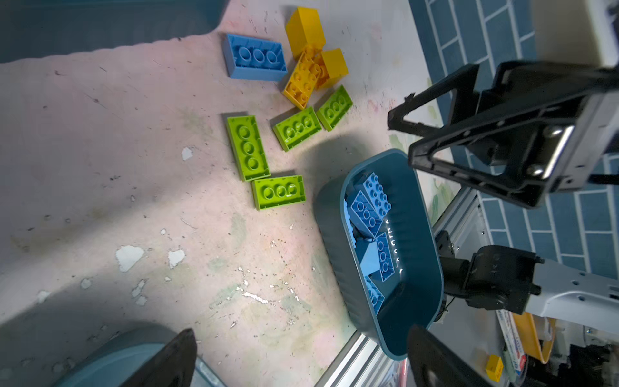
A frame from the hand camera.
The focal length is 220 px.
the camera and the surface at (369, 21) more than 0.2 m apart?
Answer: yep
